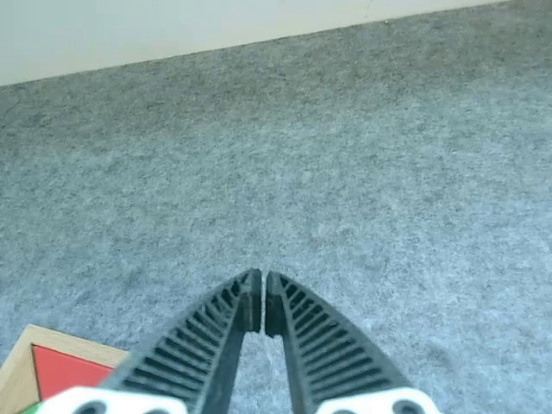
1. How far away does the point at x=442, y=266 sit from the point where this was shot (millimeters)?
approximately 218 mm
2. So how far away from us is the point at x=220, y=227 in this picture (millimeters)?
approximately 254 mm
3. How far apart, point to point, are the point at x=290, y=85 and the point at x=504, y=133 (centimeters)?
approximately 16.5 cm
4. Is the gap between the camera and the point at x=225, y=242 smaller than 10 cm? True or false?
false
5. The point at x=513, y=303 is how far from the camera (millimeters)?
approximately 201 mm
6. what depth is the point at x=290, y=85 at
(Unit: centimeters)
approximately 32.5 cm
